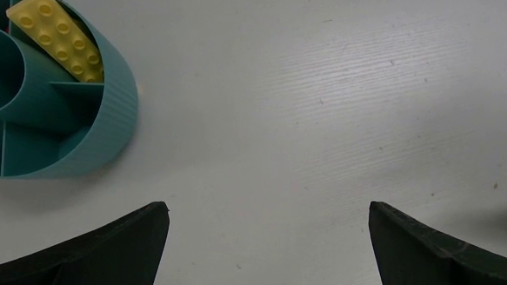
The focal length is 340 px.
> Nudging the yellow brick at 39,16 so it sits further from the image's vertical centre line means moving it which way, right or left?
left
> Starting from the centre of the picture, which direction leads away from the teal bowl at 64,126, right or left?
right
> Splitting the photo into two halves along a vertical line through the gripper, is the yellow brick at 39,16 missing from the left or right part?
right
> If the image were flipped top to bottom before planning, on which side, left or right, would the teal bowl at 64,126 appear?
left
